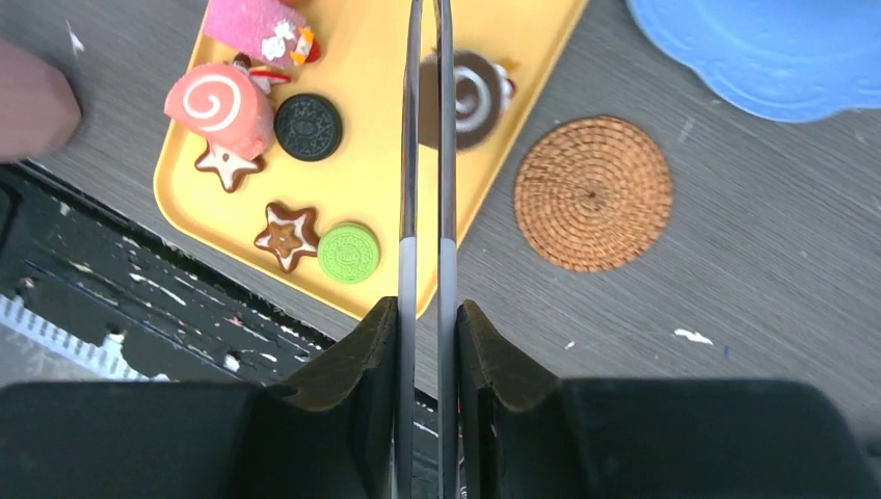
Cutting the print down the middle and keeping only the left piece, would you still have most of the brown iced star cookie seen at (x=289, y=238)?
yes
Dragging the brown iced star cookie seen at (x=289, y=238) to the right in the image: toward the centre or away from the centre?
toward the centre
